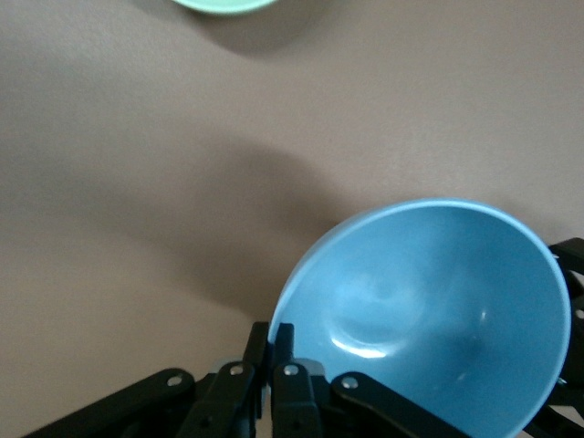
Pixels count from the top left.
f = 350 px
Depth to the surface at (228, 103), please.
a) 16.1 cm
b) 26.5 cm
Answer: b
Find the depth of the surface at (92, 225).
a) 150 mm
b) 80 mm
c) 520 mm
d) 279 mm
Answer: d
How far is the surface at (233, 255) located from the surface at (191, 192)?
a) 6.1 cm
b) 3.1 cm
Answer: a
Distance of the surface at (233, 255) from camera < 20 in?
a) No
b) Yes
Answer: b
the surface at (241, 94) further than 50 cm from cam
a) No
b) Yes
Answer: a
